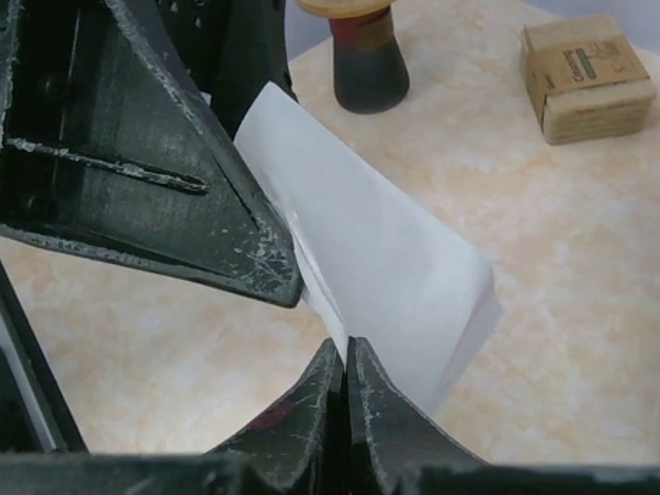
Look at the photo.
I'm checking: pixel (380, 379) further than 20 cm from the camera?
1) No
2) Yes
1
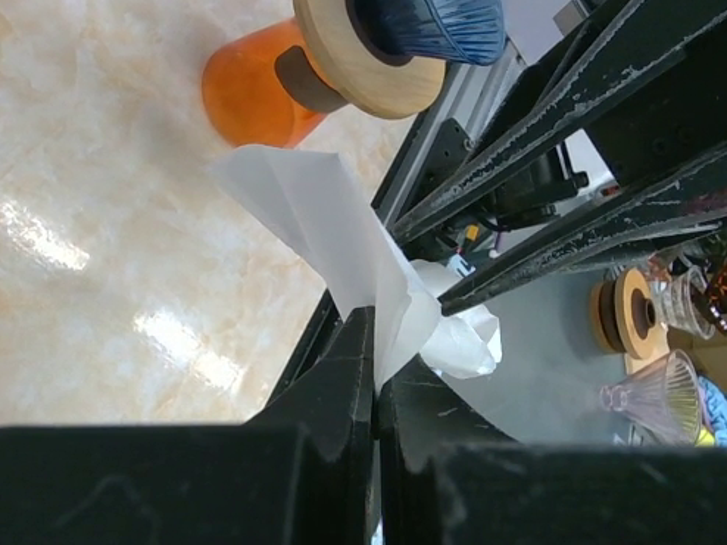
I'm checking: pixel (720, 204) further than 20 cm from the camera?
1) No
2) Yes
1
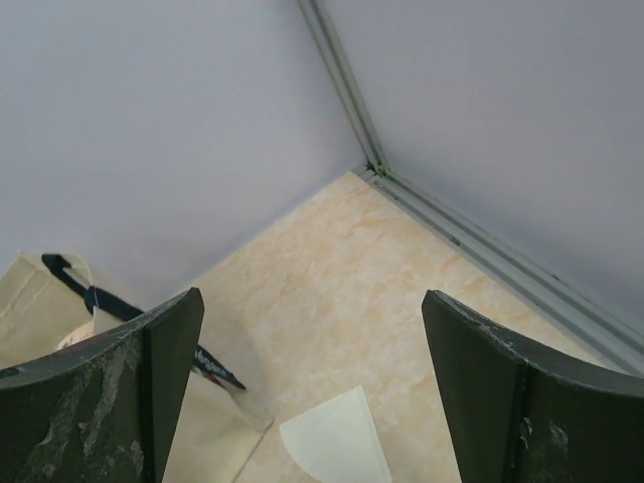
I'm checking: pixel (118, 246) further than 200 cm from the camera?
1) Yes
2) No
2
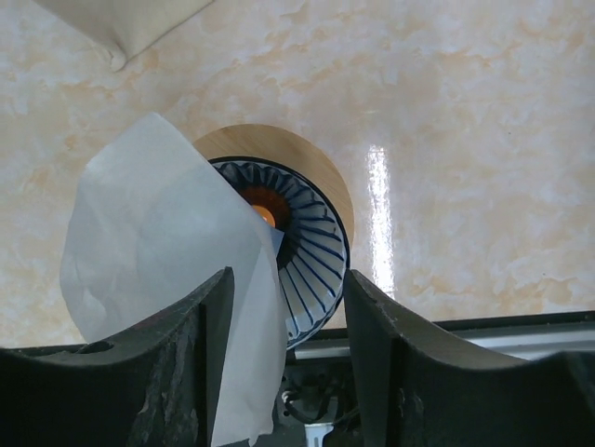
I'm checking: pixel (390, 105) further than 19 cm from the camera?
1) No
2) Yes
2
